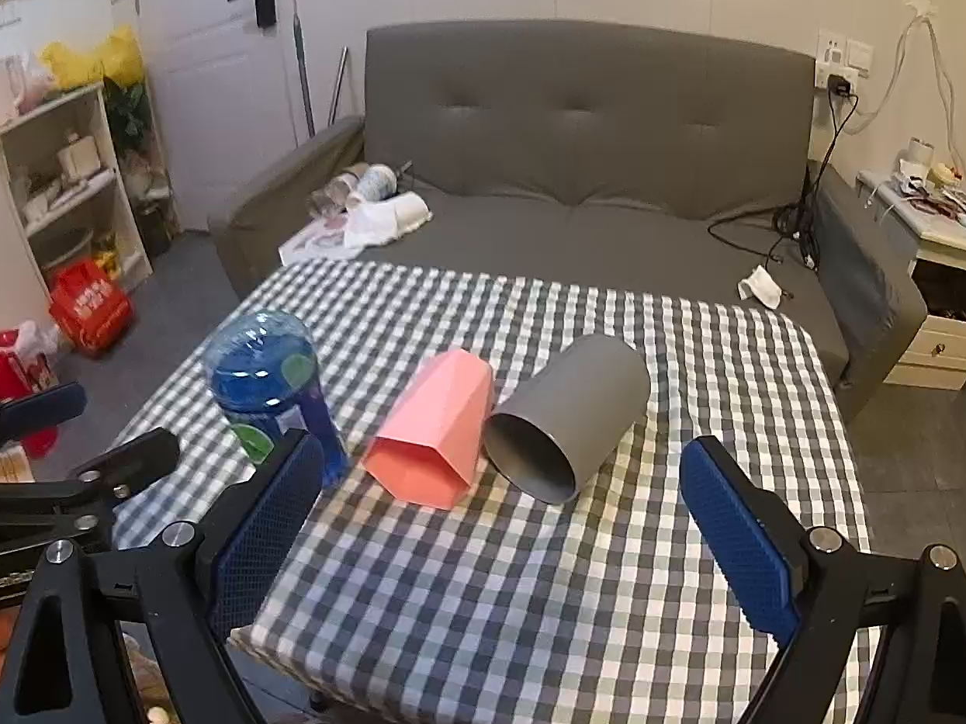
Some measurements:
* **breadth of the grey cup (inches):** 2.6
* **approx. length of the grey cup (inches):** 4.5
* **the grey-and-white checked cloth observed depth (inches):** 8.1
